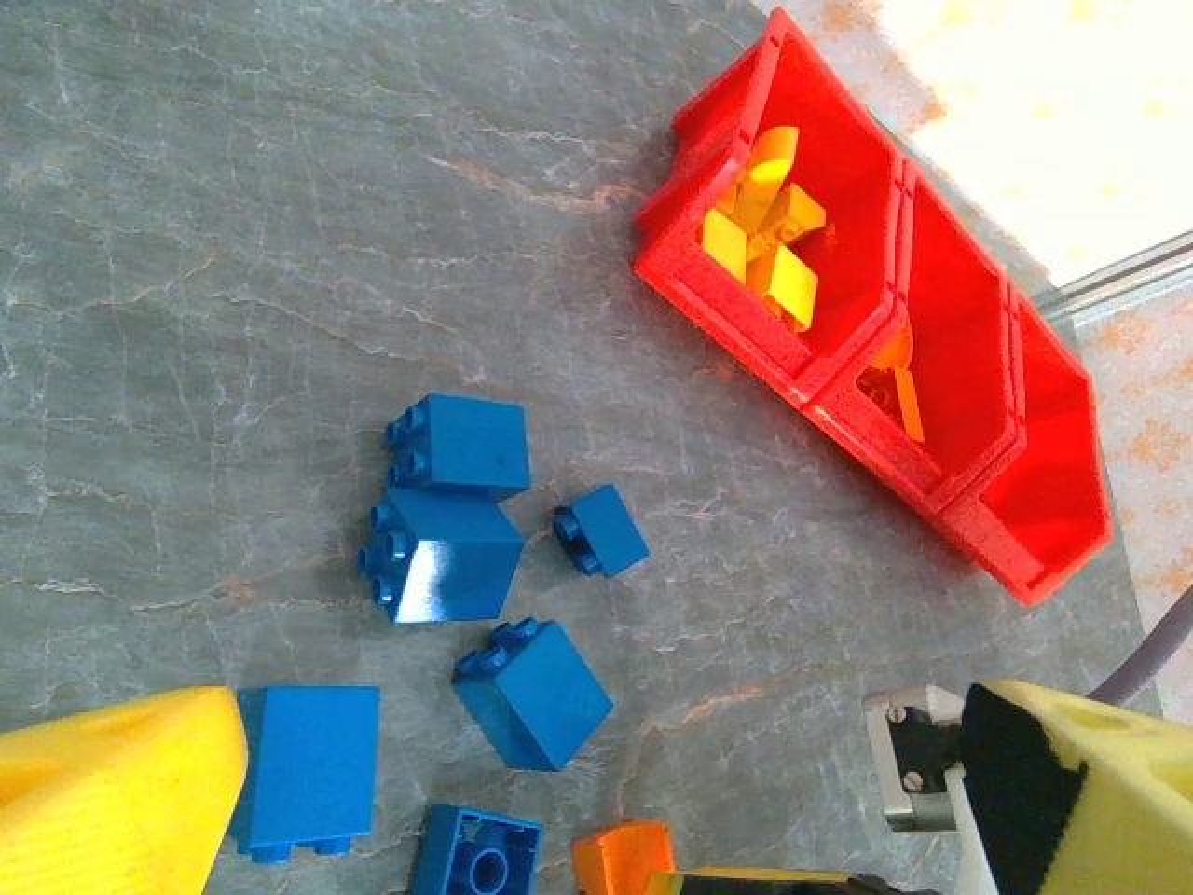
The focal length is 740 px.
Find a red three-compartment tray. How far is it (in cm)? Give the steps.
Position in the image: (1029, 498)
Edges: (683, 109), (1076, 568)
Size in the image = sqrt((1076 - 683)**2 + (568 - 109)**2) = 604 px
Real size ~ 38.0 cm
Depth = focal length * real size / size in the image = 740 * 38.0 / 604 = 46.6 cm
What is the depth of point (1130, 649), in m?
0.640
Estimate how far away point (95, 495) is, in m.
0.209
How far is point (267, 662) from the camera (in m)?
0.223
